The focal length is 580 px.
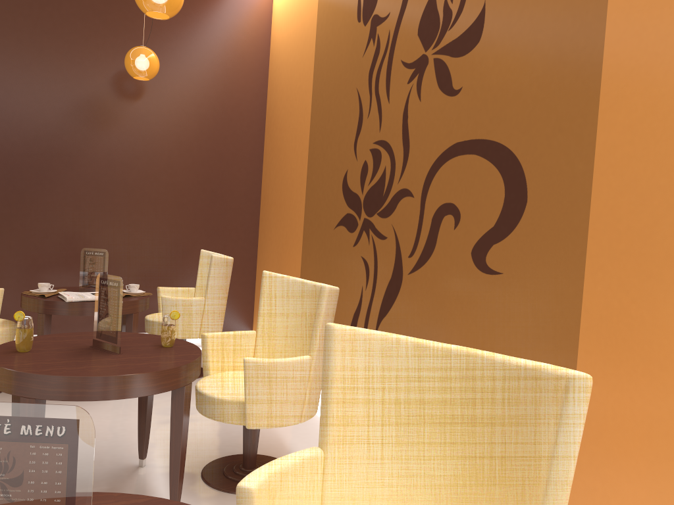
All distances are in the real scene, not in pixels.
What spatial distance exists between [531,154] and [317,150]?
2563 mm

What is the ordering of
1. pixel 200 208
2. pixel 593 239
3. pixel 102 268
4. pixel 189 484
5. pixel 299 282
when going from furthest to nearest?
pixel 200 208, pixel 102 268, pixel 299 282, pixel 189 484, pixel 593 239

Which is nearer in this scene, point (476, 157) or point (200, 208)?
point (476, 157)

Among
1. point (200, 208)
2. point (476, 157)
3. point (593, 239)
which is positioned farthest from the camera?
point (200, 208)

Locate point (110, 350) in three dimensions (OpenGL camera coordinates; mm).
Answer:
(-994, -432, -2565)

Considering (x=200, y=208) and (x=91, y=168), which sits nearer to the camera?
(x=91, y=168)

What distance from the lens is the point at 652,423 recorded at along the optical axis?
5.68 feet

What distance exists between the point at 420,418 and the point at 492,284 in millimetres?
1004

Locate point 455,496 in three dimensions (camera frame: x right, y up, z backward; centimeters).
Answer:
(32, -65, -156)

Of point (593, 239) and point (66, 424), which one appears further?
point (593, 239)

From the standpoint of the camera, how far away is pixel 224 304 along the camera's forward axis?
477 cm

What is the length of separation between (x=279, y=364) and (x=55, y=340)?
41.5 inches

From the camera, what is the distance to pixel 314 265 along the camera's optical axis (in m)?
4.58

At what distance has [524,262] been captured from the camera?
2.29 m

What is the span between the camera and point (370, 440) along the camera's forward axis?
5.38ft

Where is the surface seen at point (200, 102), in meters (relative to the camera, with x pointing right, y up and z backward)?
(-1.40, 1.53, -5.97)

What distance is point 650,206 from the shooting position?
1.77 metres

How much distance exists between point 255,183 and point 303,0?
6.31ft

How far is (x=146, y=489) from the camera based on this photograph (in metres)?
2.75

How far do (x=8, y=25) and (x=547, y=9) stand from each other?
4880mm

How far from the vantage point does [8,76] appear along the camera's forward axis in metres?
5.22

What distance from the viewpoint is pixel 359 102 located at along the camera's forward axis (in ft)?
12.8

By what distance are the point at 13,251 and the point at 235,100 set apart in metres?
2.59
